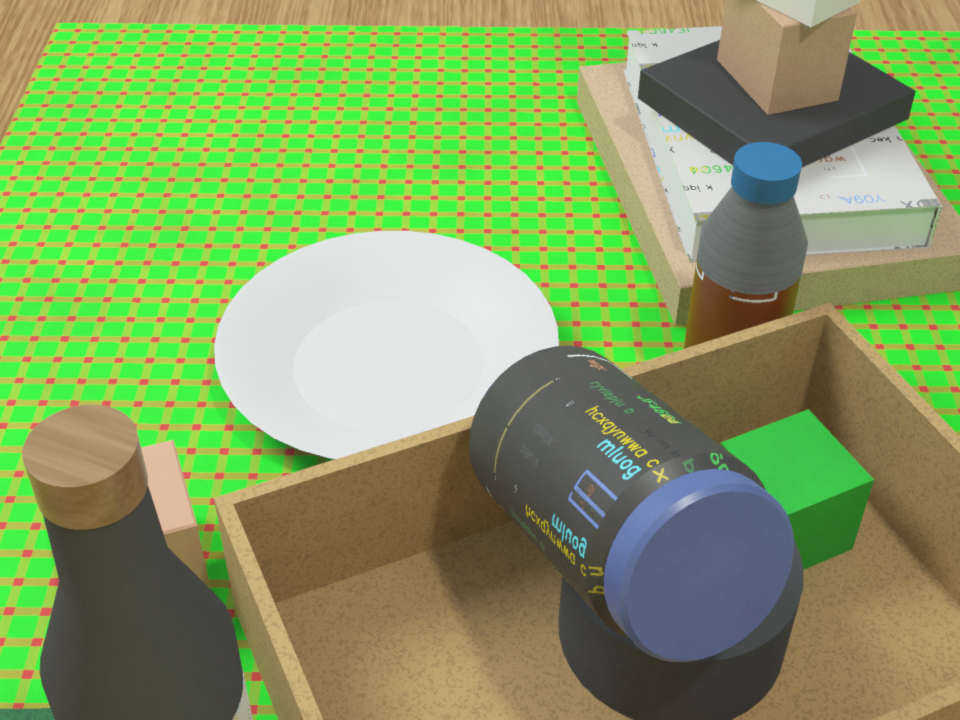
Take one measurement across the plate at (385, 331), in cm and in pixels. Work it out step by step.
Physical span ≈ 17.5 cm
Edges: (221, 384), (534, 284)
Span in the image = √((534 − 221)² + (384 − 284)²) = 329 px
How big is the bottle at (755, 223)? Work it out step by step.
Physical span ≈ 8.9 cm
Edges: (740, 330), (768, 142)
Span in the image = √((768 − 740)² + (330 − 142)²) = 190 px
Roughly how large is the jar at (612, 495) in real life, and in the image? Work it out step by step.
Physical span ≈ 14.2 cm
Edges: (483, 396), (767, 614)
Span in the image = √((767 − 483)² + (614 − 396)²) = 358 px
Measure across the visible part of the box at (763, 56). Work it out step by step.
Physical span ≈ 7.5 cm
Edges: (718, 53), (845, 64)
Span in the image = √((845 − 718)² + (64 − 53)²) = 127 px
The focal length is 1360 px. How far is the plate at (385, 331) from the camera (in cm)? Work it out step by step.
Depth = focal length × physical span / span in the image = 1360 × 17.5 / 329 = 72.3 cm
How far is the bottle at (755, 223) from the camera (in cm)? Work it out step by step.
Depth = focal length × physical span / span in the image = 1360 × 8.9 / 190 = 63.7 cm
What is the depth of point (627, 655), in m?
0.535
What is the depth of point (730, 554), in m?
0.463
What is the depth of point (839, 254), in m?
0.745
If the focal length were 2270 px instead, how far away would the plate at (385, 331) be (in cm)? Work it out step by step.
Depth = focal length × physical span / span in the image = 2270 × 17.5 / 329 = 120.7 cm
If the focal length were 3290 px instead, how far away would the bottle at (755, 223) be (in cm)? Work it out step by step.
Depth = focal length × physical span / span in the image = 3290 × 8.9 / 190 = 154.1 cm
